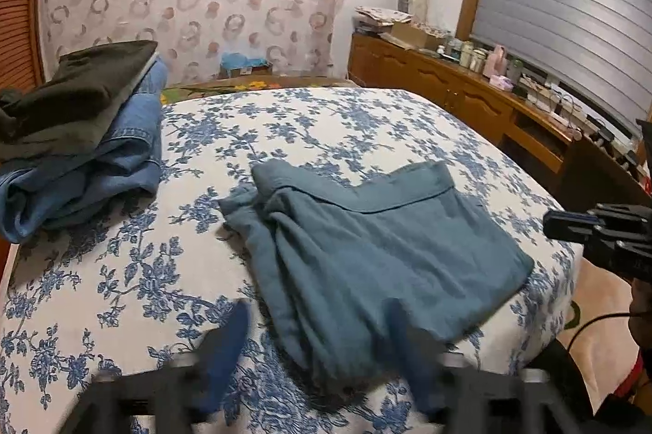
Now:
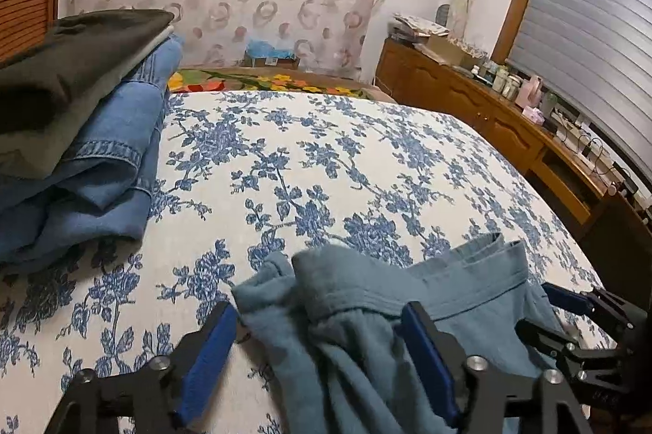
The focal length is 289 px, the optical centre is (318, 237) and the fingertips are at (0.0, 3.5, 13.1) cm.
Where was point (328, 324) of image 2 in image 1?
[272, 199]
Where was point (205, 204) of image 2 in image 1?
[198, 169]
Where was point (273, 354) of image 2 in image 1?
[244, 232]
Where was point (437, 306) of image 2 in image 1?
[365, 205]
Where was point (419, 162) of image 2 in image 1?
[365, 126]
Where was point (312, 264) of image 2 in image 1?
[261, 171]
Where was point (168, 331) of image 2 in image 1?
[177, 240]
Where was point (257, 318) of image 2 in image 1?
[234, 215]
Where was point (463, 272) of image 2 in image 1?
[389, 185]
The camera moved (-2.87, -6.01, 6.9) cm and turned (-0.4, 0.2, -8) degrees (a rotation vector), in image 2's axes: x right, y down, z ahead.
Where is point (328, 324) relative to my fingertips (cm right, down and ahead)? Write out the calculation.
Same point in image 1: (272, 199)
Lens distortion: small
Without the rotation = (272, 199) rotated by (0.4, -0.2, 8) degrees = (277, 191)
Disparity in y = 191 - 324 = -133 px
Pixels from centre = 191 - 237 = -46 px
Depth = (focal length × move down - pixels from centre × move ahead) / disparity = (289 × (-6.01) - (-46) × 6.9) / (-133) = (-1736.89 - (-317.4)) / (-133) = -1419.49 / (-133) = 10.7 cm
Right of the camera = (x - centre x) × depth / focal length = (328 - 318) × 10.7 / 289 = 0.4 cm
Down from the camera = (y - centre y) × depth / focal length = (324 - 237) × 10.7 / 289 = 3.2 cm
Offset = (right, down, depth) - fingertips = (0.4, 3.2, 10.7) - (0.0, 3.5, 13.1) = (0.4, -0.3, -2.4) cm
Between the fingers? yes
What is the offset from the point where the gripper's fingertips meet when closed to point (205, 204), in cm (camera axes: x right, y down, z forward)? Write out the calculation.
Same point in image 1: (198, 169)
Lens distortion: too large to triangulate
Depth ≈ 18.2 cm
Right of the camera ≈ -7.6 cm
Down from the camera ≈ -2.2 cm
Offset = (right, down, depth) - fingertips = (-7.6, -2.2, 18.2) - (0.0, 3.5, 13.1) = (-7.6, -5.7, 5.1) cm
Between the fingers? no
